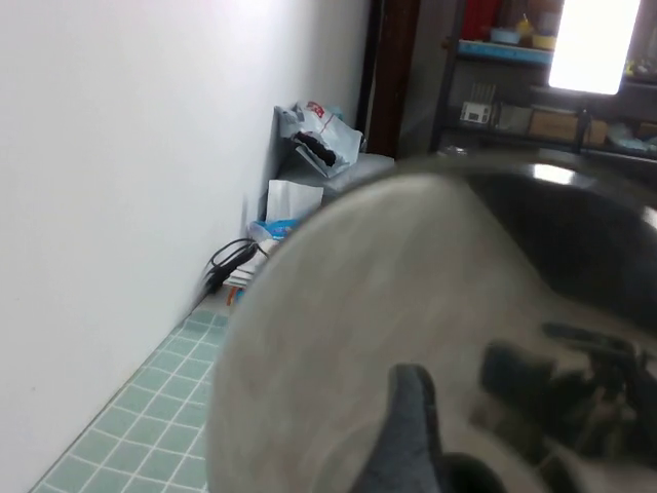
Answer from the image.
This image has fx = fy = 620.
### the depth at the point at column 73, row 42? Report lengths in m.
~0.61 m

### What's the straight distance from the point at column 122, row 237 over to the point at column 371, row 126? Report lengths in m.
~2.94 m

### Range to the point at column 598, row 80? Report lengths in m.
~1.57 m

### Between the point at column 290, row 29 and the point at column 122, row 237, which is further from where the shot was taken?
the point at column 290, row 29

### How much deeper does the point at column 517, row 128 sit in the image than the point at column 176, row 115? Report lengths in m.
~3.14 m

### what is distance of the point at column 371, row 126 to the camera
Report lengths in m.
~3.58 m

